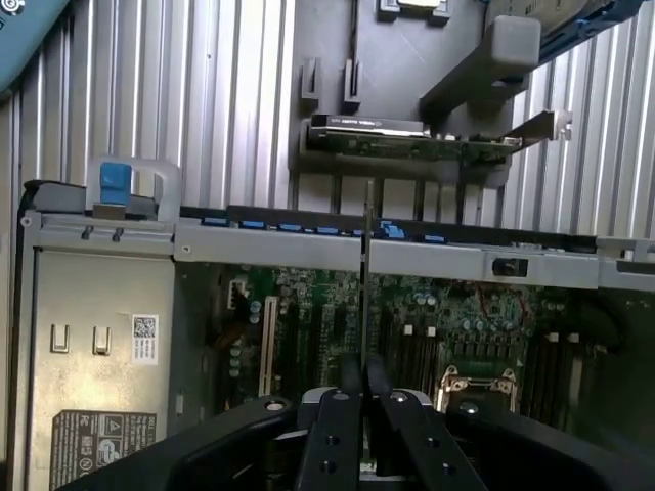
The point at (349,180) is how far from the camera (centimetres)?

That's 37.1 centimetres.

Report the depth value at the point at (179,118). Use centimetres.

Looks like 35.4 centimetres.

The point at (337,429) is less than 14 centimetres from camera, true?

Yes.

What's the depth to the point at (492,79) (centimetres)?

It's about 25.9 centimetres away.

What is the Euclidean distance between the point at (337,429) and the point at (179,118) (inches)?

I'd say 13.2 inches.

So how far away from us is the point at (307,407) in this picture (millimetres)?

Roughly 106 millimetres.

